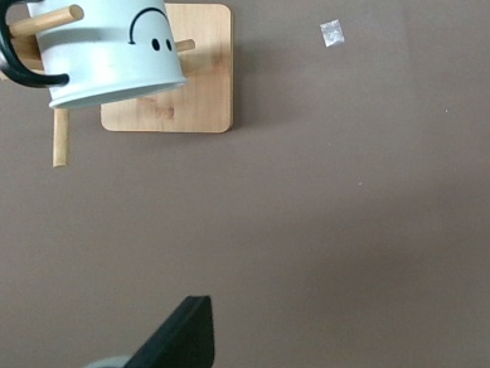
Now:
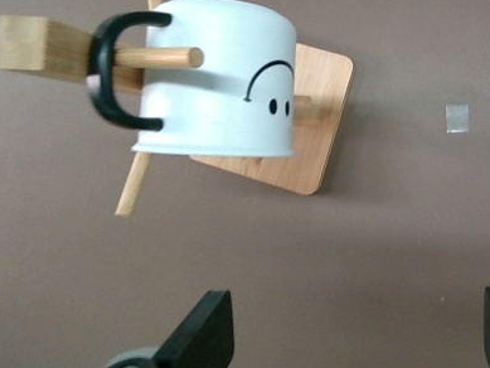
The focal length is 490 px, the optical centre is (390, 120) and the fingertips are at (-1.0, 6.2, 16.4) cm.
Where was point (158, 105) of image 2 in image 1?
[59, 64]
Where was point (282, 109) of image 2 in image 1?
[164, 46]
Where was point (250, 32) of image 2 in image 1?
out of view
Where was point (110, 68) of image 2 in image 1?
[8, 41]
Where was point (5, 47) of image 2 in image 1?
out of view
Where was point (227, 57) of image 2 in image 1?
[104, 12]
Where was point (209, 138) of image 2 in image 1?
[109, 78]
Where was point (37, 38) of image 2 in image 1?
out of view
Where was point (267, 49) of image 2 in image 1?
[137, 0]
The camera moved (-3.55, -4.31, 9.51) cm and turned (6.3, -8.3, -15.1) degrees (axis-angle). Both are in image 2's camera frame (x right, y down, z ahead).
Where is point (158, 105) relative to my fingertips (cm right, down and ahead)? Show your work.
In image 1: (59, 64)
Lens distortion: small
With the camera's turn undone = (59, 64) rotated by (-6.3, 8.3, 15.1) degrees = (173, 52)
Parallax in y = 52 - 105 = -53 px
Pixels from centre = 52 - 120 = -68 px
Depth = (focal length * move down - pixels from centre * move ahead) / parallax = (490 * (-4.31) - (-68) * 9.51) / (-53) = (-2111.9 - (-646.68)) / (-53) = -1465.22 / (-53) = 27.6 cm
Right of the camera: about -13.2 cm
Down from the camera: about -0.9 cm
From the fingertips = (right, down, depth) - fingertips = (-13.2, -0.9, 27.6) - (-1.0, 6.2, 16.4) = (-12.2, -7.1, 11.2) cm
Between the fingers? no
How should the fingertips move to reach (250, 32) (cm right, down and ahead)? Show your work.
In image 1: out of view, so can't triangulate
Depth: about 27.7 cm
Right of the camera = (x - centre x) * depth / focal length = (250 - 390) * 27.7 / 490 = -7.9 cm
Down from the camera = (y - centre y) * depth / focal length = (32 - 120) * 27.7 / 490 = -5.0 cm
From the fingertips = (right, down, depth) - fingertips = (-7.9, -5.0, 27.7) - (-1.0, 6.2, 16.4) = (-6.9, -11.2, 11.3) cm
Between the fingers? no
